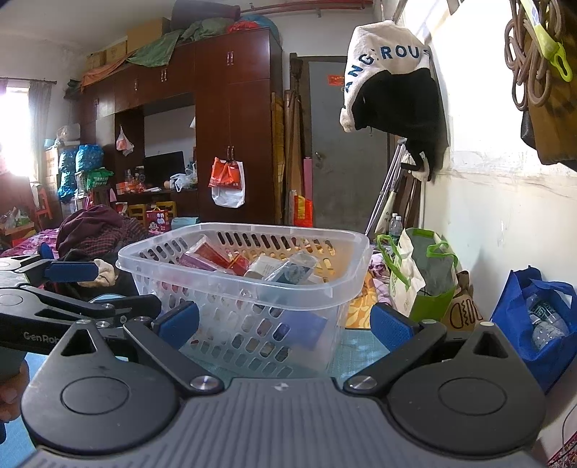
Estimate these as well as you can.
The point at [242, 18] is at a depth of 2.10 m.
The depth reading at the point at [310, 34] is 2.30 m.
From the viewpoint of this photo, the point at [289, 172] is 2.58 m away.
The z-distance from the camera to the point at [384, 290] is 0.92 m.
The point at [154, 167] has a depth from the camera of 2.80 m.
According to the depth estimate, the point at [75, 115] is 2.51 m from the camera.
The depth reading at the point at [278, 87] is 2.32 m.
